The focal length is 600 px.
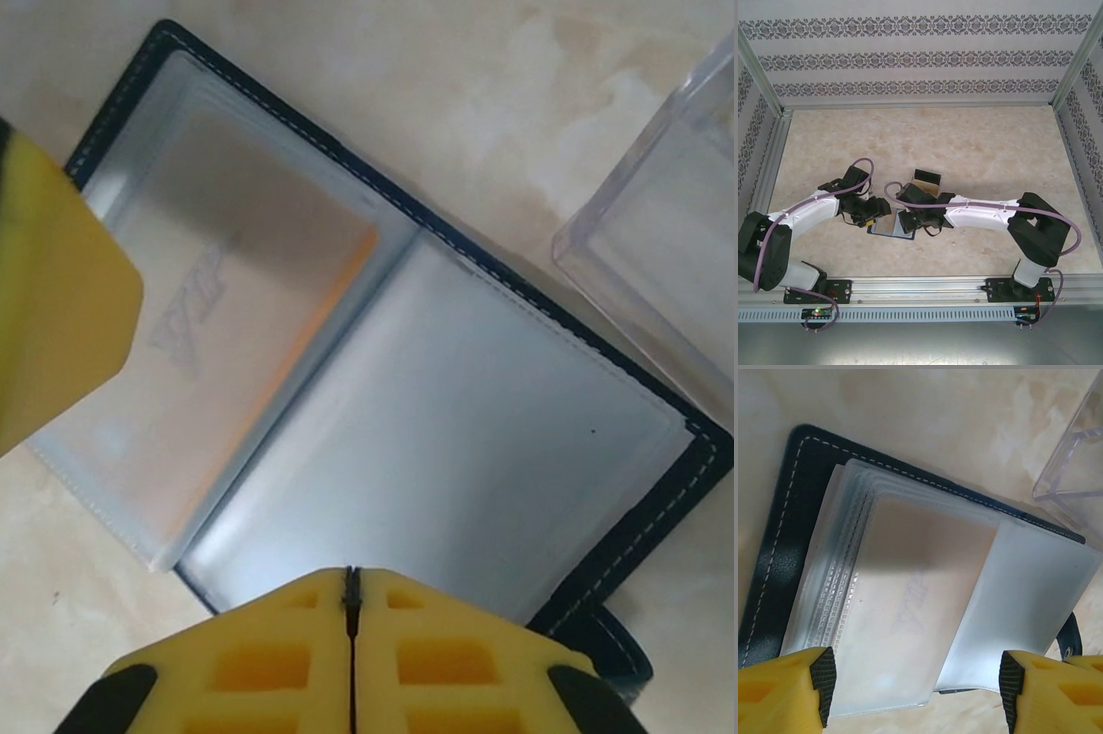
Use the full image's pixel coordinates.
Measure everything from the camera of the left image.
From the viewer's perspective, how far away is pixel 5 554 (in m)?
0.162

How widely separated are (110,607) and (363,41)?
5.98 inches

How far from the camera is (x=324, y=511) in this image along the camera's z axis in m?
0.124

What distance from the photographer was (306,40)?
139mm

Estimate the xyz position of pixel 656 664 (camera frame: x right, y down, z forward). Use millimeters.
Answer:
(58, 60, 120)

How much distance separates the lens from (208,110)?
0.139 meters

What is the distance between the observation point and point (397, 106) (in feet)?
0.437

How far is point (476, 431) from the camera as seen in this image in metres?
0.117

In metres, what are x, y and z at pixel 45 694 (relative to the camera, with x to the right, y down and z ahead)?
(-0.087, 0.089, 0.159)

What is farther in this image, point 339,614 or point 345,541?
point 345,541

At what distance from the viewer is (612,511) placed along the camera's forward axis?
0.112 m

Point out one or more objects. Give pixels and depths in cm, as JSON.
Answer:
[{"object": "card", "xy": [230, 291], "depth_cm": 13.0}]

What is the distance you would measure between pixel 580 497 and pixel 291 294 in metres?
0.070

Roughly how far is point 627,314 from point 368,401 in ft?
0.180

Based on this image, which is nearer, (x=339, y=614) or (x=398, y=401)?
(x=339, y=614)

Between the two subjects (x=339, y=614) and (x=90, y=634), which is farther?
(x=90, y=634)

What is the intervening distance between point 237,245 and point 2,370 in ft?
0.248

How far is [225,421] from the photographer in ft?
0.424
